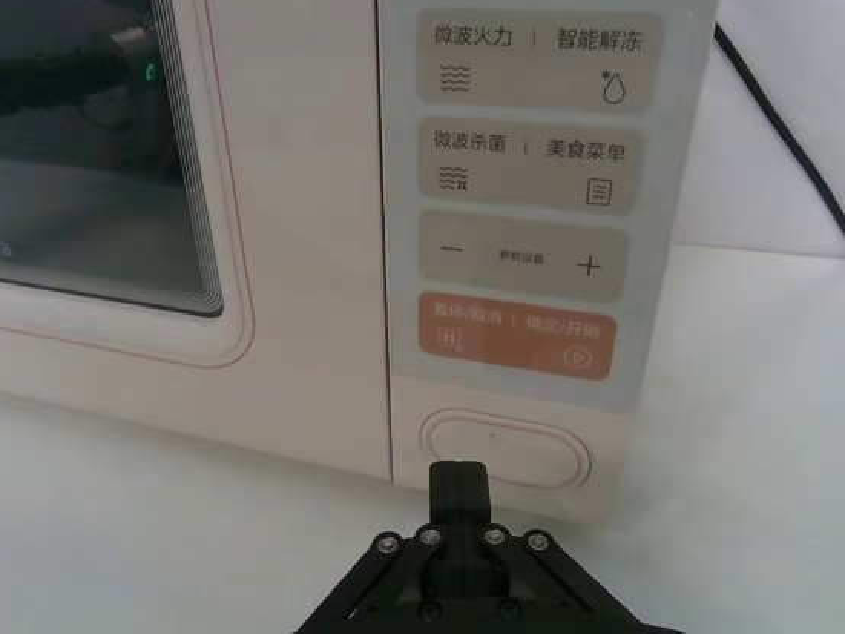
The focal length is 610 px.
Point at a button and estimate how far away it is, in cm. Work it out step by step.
Location: (535, 456)
Edge pixels: (422, 435), (591, 466)
Size in the image = sqrt((591 - 422)^2 + (466 - 435)^2) = 172 px
True size: about 5.7 cm
Distance = focal length * true size / size in the image = 610 * 5.7 / 172 = 20.2 cm
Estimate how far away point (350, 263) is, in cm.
18.8
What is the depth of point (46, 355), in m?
0.256
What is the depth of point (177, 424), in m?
0.252
